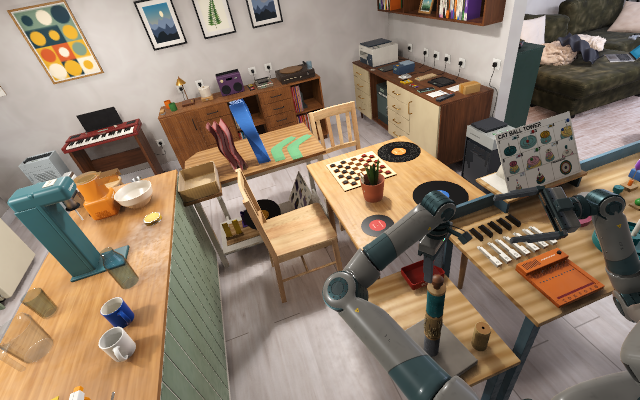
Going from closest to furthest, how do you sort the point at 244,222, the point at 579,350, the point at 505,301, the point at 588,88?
the point at 579,350 → the point at 505,301 → the point at 244,222 → the point at 588,88

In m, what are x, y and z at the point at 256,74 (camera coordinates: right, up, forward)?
(-0.780, 1.541, 3.972)

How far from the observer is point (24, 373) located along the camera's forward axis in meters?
1.145

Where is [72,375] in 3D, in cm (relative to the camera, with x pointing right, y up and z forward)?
(-84.9, -60.2, 111.0)

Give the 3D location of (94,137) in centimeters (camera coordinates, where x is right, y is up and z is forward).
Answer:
(-246.4, 68.3, 353.5)

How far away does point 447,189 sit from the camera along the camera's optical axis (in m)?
1.871

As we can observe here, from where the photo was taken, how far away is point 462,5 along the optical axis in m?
2.668

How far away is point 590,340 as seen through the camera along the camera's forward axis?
1.798 meters

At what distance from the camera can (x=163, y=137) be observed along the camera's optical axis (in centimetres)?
402.1

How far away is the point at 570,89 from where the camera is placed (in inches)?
139.71

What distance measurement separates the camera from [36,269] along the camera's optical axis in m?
3.056

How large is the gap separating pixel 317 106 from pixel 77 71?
2602mm

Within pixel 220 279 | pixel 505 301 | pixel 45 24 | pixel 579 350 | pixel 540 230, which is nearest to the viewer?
pixel 540 230

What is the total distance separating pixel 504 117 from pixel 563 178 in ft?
5.368

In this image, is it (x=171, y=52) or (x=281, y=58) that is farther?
(x=281, y=58)

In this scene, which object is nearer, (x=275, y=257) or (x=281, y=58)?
(x=275, y=257)

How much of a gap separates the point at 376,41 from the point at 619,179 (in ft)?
10.196

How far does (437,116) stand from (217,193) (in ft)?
6.411

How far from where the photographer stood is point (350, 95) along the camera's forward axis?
4.505 metres

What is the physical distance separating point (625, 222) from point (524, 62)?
256.5 cm

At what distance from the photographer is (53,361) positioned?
116.6 cm

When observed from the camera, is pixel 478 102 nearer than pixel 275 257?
No

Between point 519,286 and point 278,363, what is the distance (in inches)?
55.77
